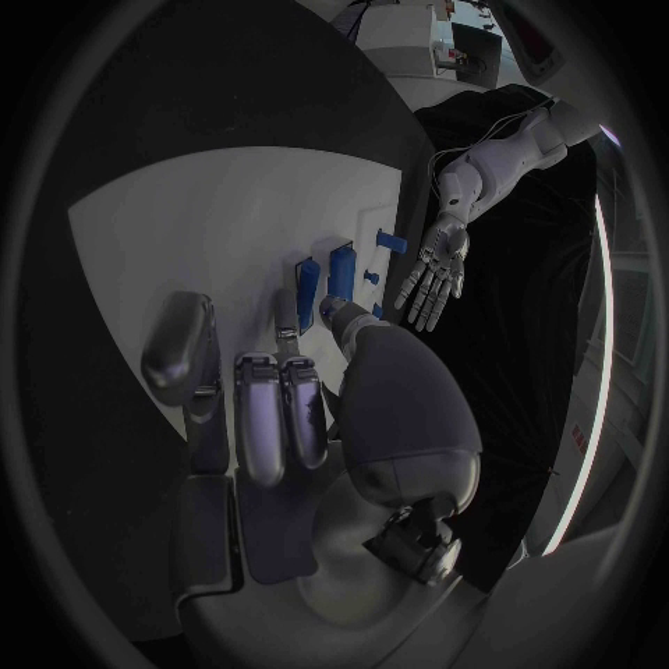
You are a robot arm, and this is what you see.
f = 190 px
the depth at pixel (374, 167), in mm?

213 mm

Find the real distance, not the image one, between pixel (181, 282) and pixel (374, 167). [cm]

24.8 cm

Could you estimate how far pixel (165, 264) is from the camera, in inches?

2.9 in

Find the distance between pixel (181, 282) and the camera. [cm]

8.6 cm

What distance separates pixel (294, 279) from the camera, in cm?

16.6 cm

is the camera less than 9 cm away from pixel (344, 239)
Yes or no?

no

